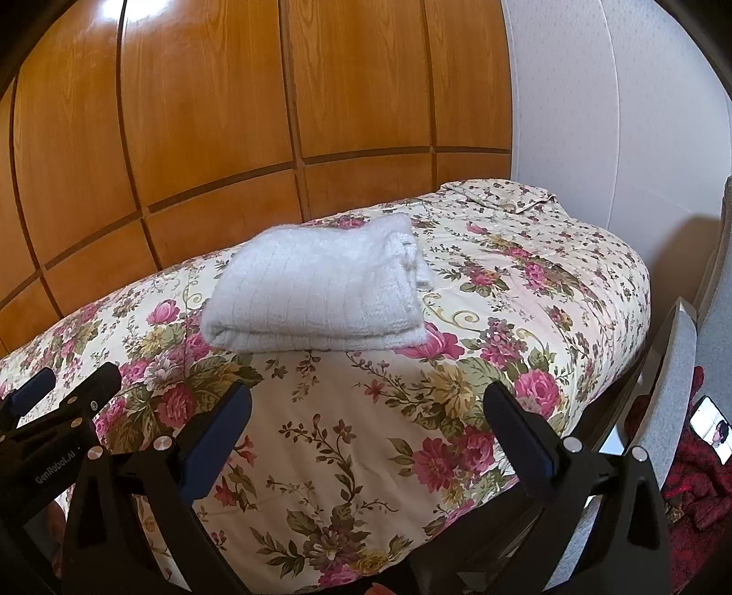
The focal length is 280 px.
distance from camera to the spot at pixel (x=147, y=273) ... 51 cm
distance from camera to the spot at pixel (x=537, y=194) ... 60 cm
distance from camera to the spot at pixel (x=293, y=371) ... 24 cm
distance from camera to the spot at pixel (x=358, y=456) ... 18 cm
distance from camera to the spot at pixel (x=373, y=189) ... 67 cm
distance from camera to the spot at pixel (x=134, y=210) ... 43 cm
